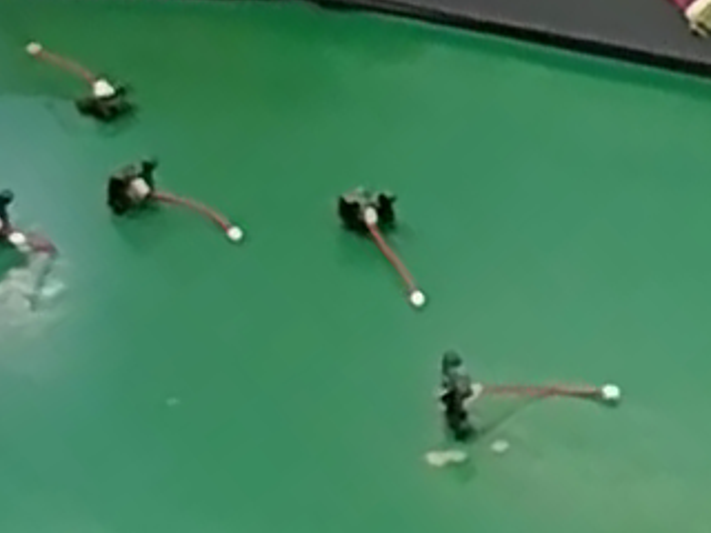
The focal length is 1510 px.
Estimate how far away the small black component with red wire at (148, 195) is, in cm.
64.3
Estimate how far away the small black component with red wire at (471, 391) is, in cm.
52.3
